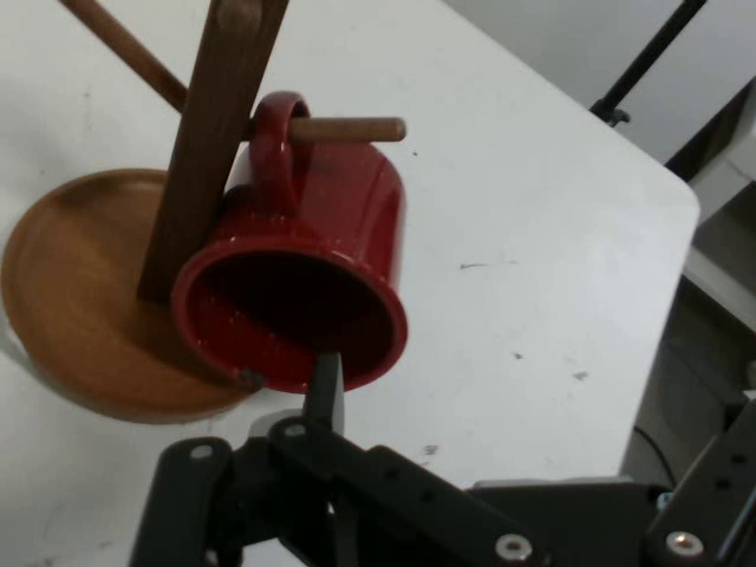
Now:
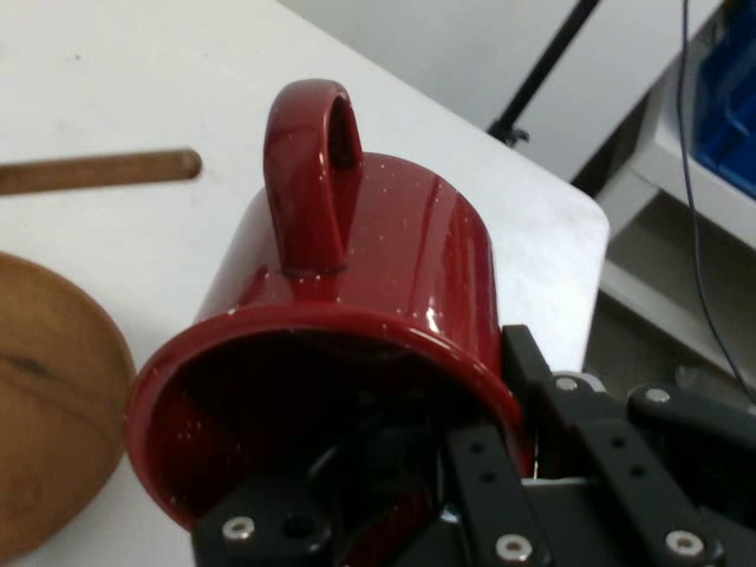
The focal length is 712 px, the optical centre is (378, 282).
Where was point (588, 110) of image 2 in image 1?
[690, 98]
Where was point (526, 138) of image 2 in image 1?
[627, 120]
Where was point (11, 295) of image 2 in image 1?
hidden
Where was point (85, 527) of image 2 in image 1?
[265, 394]
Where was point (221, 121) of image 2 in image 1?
[364, 88]
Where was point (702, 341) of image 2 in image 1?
out of view
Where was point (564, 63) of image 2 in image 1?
[670, 50]
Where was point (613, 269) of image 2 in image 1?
[696, 256]
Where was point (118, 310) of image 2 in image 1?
hidden
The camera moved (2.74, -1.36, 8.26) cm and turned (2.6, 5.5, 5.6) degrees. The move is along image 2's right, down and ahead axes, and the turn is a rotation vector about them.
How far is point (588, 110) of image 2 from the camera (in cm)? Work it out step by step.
Same point in image 1: (690, 98)
Lens distortion: small
Corrected for the turn = (690, 98) rotated by (-2.6, -5.5, -5.6) degrees = (592, 113)
Parallax in x = 592 - 588 = 4 px, too small to triangulate
Estimated depth ≈ 99.4 cm
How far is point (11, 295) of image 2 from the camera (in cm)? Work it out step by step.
Same point in image 1: hidden, so can't triangulate
Estimated depth ≈ 30.8 cm
